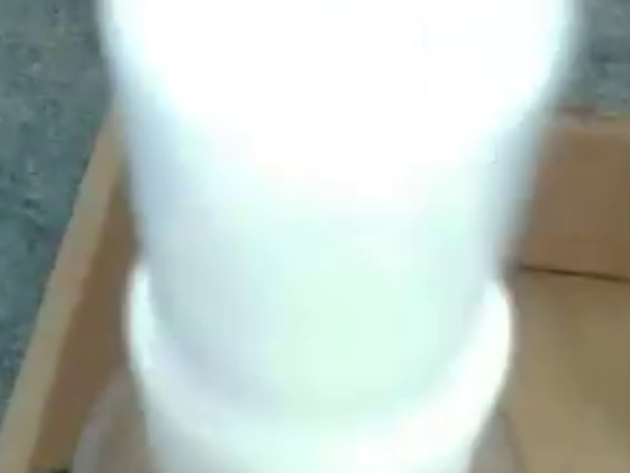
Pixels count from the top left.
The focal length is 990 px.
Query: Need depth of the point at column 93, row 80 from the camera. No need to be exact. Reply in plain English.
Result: That's 9 inches.
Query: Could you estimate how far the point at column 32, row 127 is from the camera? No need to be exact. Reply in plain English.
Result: The depth is 9 inches.
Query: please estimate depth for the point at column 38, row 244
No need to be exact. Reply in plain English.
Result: Looks like 8 inches.
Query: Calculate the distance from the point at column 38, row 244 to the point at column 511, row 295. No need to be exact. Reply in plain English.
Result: It comes to 4 inches.
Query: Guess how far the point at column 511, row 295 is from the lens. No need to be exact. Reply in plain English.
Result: I'd estimate 8 inches.
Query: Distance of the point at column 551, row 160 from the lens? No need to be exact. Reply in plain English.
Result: 7 inches, roughly.
